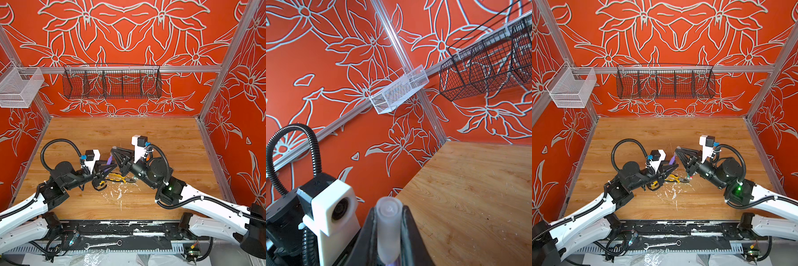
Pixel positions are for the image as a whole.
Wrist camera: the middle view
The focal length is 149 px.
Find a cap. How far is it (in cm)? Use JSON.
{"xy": [388, 227], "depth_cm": 7.6}
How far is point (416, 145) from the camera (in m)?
0.85
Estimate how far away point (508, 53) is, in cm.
47.0
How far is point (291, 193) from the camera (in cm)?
22.4
